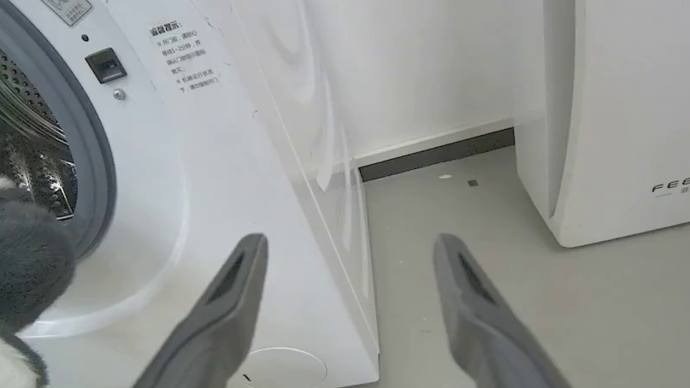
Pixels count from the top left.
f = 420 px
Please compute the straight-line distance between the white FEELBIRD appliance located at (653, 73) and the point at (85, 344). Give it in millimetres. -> Approximately 717 mm.
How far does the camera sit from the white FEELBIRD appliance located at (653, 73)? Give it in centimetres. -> Looks like 46 cm.
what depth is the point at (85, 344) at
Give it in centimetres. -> 48 cm, roughly.
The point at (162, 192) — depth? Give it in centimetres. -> 38 cm.
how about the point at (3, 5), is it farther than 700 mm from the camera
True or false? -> False.
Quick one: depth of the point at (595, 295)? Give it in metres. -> Around 0.58 m.
